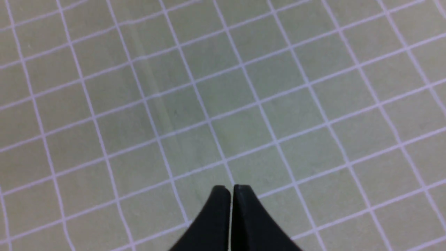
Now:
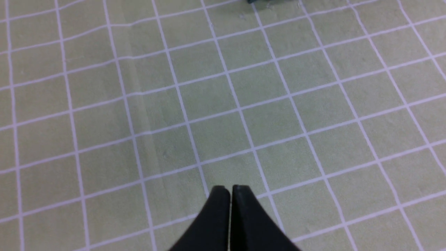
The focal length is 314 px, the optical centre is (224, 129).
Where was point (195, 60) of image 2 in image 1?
[194, 19]
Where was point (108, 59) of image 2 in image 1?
[109, 26]
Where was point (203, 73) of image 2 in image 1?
[203, 32]
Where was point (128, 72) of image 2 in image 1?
[130, 36]
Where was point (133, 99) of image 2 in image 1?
[139, 64]
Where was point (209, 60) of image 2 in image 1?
[207, 18]
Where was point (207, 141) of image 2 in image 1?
[212, 97]
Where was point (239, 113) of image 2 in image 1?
[241, 68]
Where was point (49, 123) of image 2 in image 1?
[64, 92]
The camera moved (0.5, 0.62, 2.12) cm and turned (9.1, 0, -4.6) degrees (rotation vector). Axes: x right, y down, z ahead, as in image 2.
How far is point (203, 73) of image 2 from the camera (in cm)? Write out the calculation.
In image 1: (203, 32)
Lens distortion: small
Without the rotation = (203, 32) rotated by (-9.1, 0, 4.6) degrees = (209, 83)
Disparity in y = 83 - 73 = 10 px
Pixels from centre = 83 - 129 = -46 px
Depth = (focal length * move down - pixels from centre * move ahead) / disparity = (314 * 0.62 - (-46) * 2.12) / 10 = (194.68 - (-97.52)) / 10 = 292.2 / 10 = 29.2 cm
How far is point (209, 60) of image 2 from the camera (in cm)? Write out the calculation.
In image 1: (207, 18)
Lens distortion: small
Without the rotation = (207, 18) rotated by (-9.1, 0, 4.6) degrees = (214, 71)
Disparity in y = 71 - 60 = 11 px
Pixels from centre = 71 - 129 = -58 px
Depth = (focal length * move down - pixels from centre * move ahead) / disparity = (314 * 0.62 - (-58) * 2.12) / 11 = (194.68 - (-122.96)) / 11 = 317.64 / 11 = 28.9 cm
